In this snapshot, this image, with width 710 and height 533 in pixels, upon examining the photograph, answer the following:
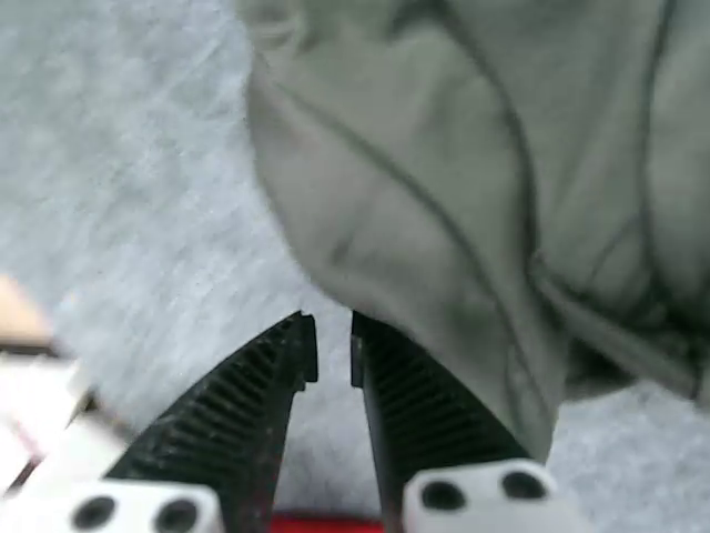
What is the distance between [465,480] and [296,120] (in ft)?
0.297

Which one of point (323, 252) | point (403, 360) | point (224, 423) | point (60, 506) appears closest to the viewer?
point (60, 506)

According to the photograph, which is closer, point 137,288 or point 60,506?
point 60,506

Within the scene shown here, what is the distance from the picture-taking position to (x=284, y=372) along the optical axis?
11.1cm

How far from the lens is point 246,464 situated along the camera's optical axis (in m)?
0.084

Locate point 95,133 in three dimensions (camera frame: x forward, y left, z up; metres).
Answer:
(0.142, 0.071, 0.035)

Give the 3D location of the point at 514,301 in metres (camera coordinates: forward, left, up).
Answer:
(0.141, -0.046, -0.012)

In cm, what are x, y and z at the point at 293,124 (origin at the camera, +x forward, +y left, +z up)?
(12.8, 1.4, 3.4)

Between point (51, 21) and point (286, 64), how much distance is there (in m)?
0.063

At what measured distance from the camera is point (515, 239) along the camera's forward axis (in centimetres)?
13.3

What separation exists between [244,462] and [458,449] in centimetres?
3.6

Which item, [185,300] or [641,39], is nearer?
[641,39]

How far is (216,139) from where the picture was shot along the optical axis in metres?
0.139

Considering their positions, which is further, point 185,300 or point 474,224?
point 185,300

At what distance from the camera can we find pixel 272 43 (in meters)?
0.121

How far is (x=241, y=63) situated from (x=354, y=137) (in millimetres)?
34

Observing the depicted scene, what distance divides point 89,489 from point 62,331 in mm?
122

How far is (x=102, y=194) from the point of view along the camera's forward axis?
0.496 ft

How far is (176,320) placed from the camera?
0.555ft

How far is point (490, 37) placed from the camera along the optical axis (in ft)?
0.369

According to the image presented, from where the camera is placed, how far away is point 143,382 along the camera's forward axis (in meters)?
0.184

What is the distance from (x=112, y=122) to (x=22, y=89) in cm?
2.5

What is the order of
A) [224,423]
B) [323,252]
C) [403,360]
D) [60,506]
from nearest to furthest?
[60,506] < [224,423] < [403,360] < [323,252]
